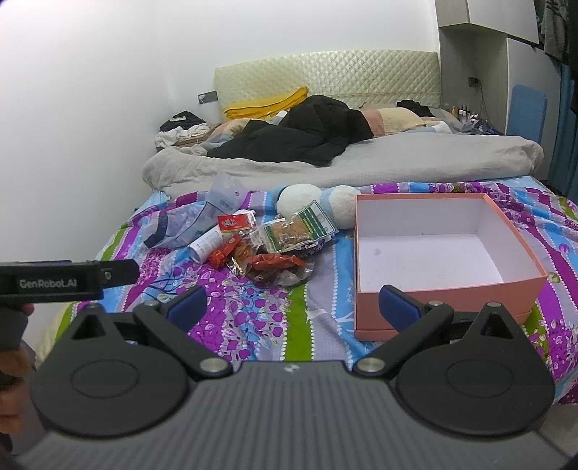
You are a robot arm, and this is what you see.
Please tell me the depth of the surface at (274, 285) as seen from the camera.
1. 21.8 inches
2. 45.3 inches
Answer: 1
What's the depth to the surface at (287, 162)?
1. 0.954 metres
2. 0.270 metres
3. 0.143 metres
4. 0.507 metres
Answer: 1
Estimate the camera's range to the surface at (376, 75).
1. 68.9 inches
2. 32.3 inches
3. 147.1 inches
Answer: 1
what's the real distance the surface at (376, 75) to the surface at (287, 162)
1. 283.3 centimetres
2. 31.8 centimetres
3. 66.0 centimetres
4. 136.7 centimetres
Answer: 4
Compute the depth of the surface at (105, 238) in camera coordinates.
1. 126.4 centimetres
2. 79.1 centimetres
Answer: 1
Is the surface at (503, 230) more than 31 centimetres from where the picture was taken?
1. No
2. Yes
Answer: 2
